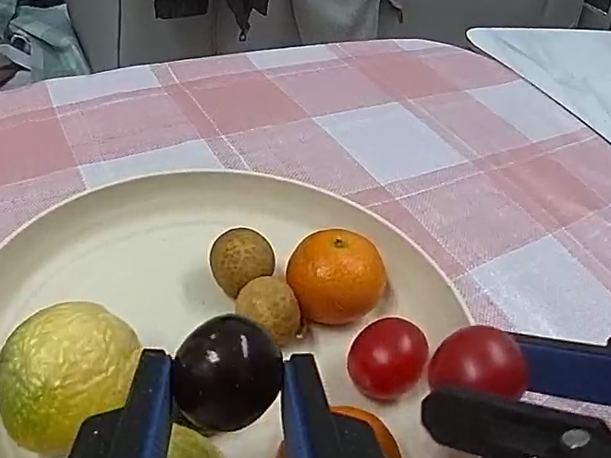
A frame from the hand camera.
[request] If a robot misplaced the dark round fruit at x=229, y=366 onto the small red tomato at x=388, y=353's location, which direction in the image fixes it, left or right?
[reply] left
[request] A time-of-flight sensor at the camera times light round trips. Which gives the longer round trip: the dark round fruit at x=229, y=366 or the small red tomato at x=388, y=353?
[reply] the small red tomato
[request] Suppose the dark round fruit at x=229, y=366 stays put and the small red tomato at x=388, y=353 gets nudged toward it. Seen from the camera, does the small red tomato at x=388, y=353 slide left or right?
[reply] left
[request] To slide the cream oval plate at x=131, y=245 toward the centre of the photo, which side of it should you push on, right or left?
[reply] left
